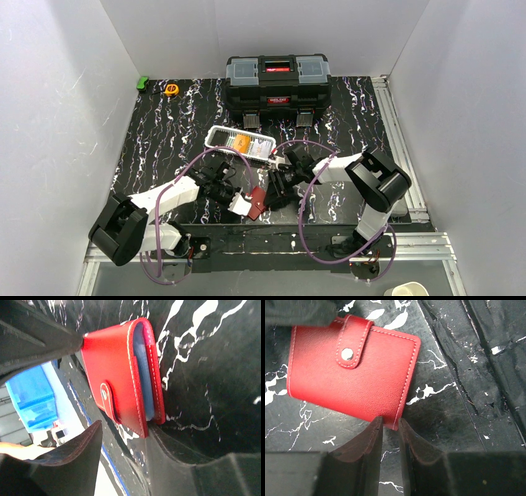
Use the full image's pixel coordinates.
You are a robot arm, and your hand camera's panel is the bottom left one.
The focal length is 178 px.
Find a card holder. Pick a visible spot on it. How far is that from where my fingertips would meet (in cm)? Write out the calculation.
Where the fingertips would meet: at (123, 422), depth ≈ 14.9 cm
Card holder: at (115, 365), depth ≈ 12.9 cm
Ahead = object depth − fingertip depth = 12.9 − 14.9 = -2.0 cm
Right of the fingertips ≈ -0.5 cm
Down from the fingertips ≈ -4.4 cm
Straight-line distance = √(ahead² + right² + down²) = √((-2.0)² + (-0.5)² + (-4.4)²) = 4.9 cm
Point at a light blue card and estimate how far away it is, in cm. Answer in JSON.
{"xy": [143, 369], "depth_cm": 11.7}
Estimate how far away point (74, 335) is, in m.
0.166
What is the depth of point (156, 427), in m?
0.120
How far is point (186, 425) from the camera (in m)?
0.115
